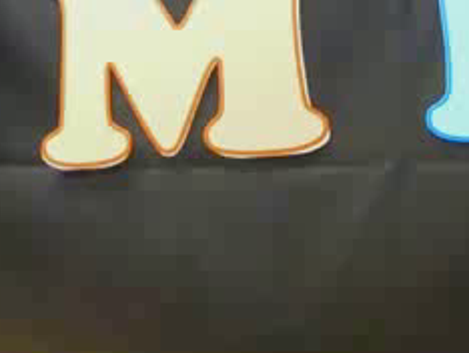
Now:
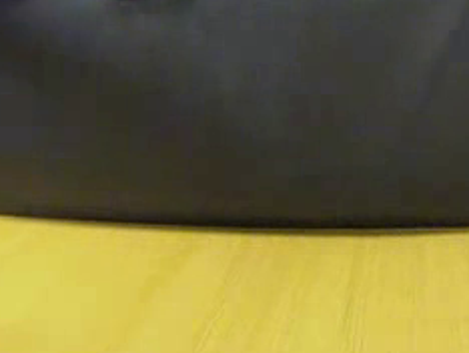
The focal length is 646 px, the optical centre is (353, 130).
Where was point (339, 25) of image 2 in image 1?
[265, 204]
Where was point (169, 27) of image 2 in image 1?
[111, 202]
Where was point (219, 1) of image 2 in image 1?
[155, 181]
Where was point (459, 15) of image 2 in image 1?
[375, 193]
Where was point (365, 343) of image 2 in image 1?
out of view
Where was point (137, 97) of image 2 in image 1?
[83, 263]
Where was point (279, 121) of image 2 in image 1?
[212, 289]
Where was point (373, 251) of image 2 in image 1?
out of view
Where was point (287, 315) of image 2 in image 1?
out of view
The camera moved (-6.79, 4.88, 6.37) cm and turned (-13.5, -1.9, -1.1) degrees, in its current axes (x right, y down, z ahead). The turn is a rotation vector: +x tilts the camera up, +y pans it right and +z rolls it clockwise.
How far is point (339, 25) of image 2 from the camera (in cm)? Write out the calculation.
Same point in image 1: (265, 204)
Lens distortion: too large to triangulate
Depth by eye ~ 72.9 cm
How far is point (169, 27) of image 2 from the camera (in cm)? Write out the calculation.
Same point in image 1: (111, 202)
Lens distortion: too large to triangulate
Depth by eye ~ 72.8 cm
